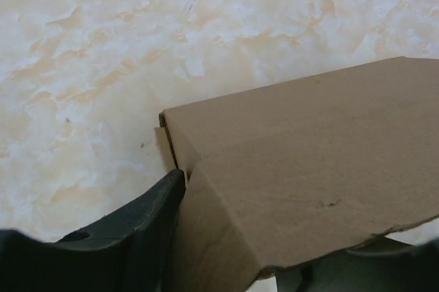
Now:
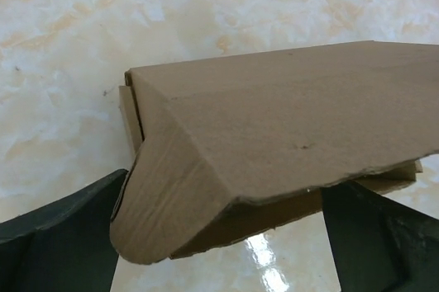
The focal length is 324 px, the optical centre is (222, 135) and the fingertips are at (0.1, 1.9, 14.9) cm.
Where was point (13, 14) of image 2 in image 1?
[70, 70]
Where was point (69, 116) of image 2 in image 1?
[108, 166]
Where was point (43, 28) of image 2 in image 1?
[93, 83]
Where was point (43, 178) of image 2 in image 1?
[79, 223]
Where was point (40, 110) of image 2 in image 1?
[83, 159]
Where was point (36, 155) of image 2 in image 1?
[76, 201]
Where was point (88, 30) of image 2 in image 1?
[133, 84]
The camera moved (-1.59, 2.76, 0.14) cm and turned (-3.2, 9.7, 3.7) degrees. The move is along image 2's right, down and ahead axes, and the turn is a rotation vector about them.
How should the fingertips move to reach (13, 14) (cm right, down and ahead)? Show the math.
In image 1: (70, 70)
Lens distortion: small
With the camera's turn undone = (70, 70) rotated by (3.2, -9.7, -3.7) degrees = (-11, 56)
Disparity in y = 56 − 14 = 42 px
Pixels from centre = 56 − 135 = -79 px
Depth = (focal length × move down − pixels from centre × move ahead) ÷ disparity = (324 × 2.76 − (-79) × 0.14) ÷ 42 = (894.24 − (-11.06)) ÷ 42 = 905.3 ÷ 42 = 21.6 cm
Right of the camera ≈ -14.2 cm
Down from the camera ≈ -8.1 cm
From the fingertips = (right, down, depth) − fingertips = (-14.2, -8.1, 21.6) − (0.1, 1.9, 14.9) = (-14.3, -10.0, 6.7) cm
Between the fingers? no
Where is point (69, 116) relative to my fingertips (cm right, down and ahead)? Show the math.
In image 1: (108, 166)
Lens distortion: small
With the camera's turn undone = (108, 166) rotated by (3.2, -9.7, -3.7) degrees = (44, 159)
Disparity in y = 159 − 116 = 43 px
Pixels from centre = 159 − 135 = 24 px
Depth = (focal length × move down − pixels from centre × move ahead) ÷ disparity = (324 × 2.76 − 24 × 0.14) ÷ 43 = (894.24 − 3.36) ÷ 43 = 890.88 ÷ 43 = 20.7 cm
Right of the camera = (x − centre x) × depth ÷ focal length = (69 − 222) × 20.7 ÷ 324 = -9.8 cm
Down from the camera = (y − centre y) × depth ÷ focal length = (116 − 135) × 20.7 ÷ 324 = -1.2 cm
From the fingertips = (right, down, depth) − fingertips = (-9.8, -1.2, 20.7) − (0.1, 1.9, 14.9) = (-9.9, -3.1, 5.8) cm
Between the fingers? no
